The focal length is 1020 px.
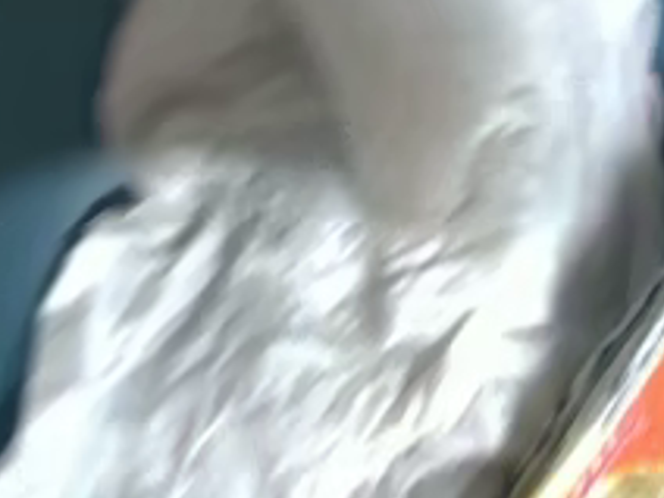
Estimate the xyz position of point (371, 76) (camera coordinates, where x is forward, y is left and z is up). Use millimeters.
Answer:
(170, -7, 29)

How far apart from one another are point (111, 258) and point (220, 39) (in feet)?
0.158

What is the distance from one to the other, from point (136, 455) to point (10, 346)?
3.2cm

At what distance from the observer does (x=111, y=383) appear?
0.648ft

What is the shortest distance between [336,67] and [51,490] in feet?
0.317

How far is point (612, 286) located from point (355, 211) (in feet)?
0.161

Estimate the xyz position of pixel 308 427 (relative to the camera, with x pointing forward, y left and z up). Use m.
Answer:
(0.189, 0.004, -0.032)

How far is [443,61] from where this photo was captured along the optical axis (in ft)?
0.555

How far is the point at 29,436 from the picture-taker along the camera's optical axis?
0.196 m

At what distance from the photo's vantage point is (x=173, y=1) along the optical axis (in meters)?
0.178

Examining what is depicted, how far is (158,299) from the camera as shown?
196mm

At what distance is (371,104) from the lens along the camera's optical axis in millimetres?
172

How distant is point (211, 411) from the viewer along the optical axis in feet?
0.638

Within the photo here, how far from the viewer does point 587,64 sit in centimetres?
17.5

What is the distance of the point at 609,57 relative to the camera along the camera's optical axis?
176mm

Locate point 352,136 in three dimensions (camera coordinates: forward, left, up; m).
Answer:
(0.175, -0.004, 0.020)

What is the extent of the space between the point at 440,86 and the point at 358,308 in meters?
0.044

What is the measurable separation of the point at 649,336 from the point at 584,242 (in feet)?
0.067
